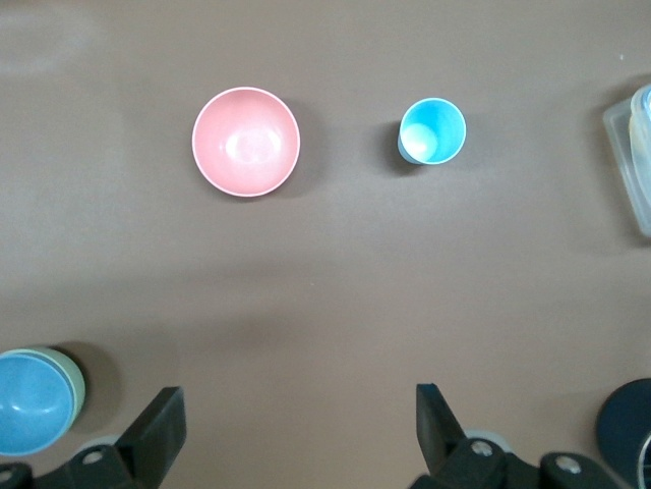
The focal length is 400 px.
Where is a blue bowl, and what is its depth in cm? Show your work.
Position in the image: (31, 402)
Opposite edges: (37, 358), (37, 451)
Size in pixels = 451 − 358 = 93 px
Real size ≈ 12.2 cm
Distance from the camera = focal length × real size / size in pixels = 400 × 12.2 / 93 = 52.5 cm
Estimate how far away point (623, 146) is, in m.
0.523
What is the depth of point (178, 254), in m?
0.553
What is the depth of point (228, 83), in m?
0.531
